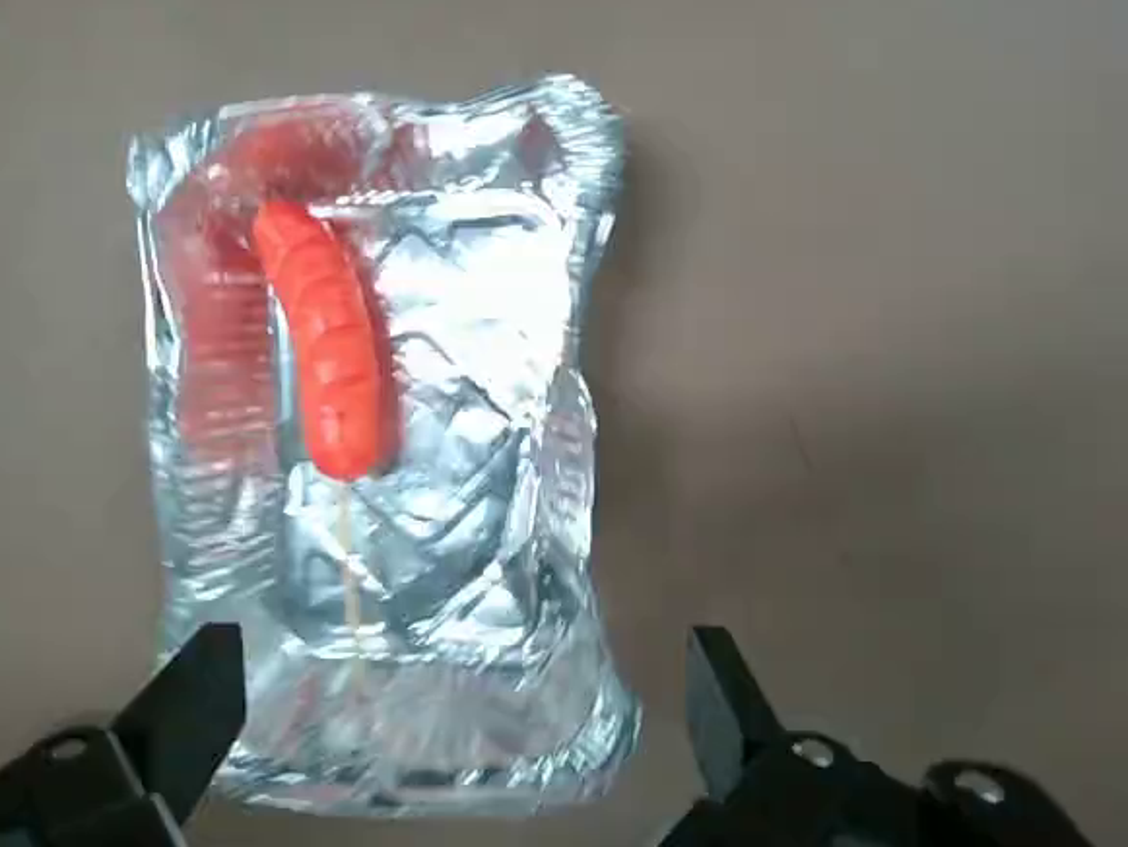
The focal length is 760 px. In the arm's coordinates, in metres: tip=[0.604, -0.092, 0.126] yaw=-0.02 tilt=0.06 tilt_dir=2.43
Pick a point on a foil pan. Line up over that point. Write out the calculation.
Foil pan: pixel (470, 496)
Spot straight below the gripper: (505, 510)
Error right in the picture ≈ -0.013 m
Error up in the picture ≈ 0.004 m
Picture right, in the arm's axes = (cos(yaw), sin(yaw)) = (cos(-0.02), sin(-0.02)) = (1.000, -0.020)
Picture up, in the arm's axes = (-sin(yaw), cos(yaw)) = (0.020, 1.000)
Move = error right × picture right + error up × picture up = -0.013 × (1.000, -0.020) + 0.004 × (0.020, 1.000) = (-0.013, 0.004) m
Target = tip + move = (0.604, -0.092) + (-0.013, 0.004) = (0.591, -0.088) m
Length of the move = √((-0.013)² + 0.004²) = 0.014 m
Lined up to begin with (within 0.02 m)? 0.014 < 0.02, so yes
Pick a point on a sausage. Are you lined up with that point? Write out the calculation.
Sausage: pixel (334, 344)
Spot straight below the gripper: (505, 510)
Error right in the picture ≈ -0.059 m
Error up in the picture ≈ 0.057 m
Picture right, in the arm's axes = (cos(yaw), sin(yaw)) = (cos(-0.02), sin(-0.02)) = (1.000, -0.020)
Picture up, in the arm's axes = (-sin(yaw), cos(yaw)) = (0.020, 1.000)
Move = error right × picture right + error up × picture up = -0.059 × (1.000, -0.020) + 0.057 × (0.020, 1.000) = (-0.058, 0.058) m
Target = tip + move = (0.604, -0.092) + (-0.058, 0.058) = (0.546, -0.034) m
Length of the move = √((-0.058)² + 0.058²) = 0.082 m
Lined up (within 0.02 m)? 0.082 ≥ 0.02, so no
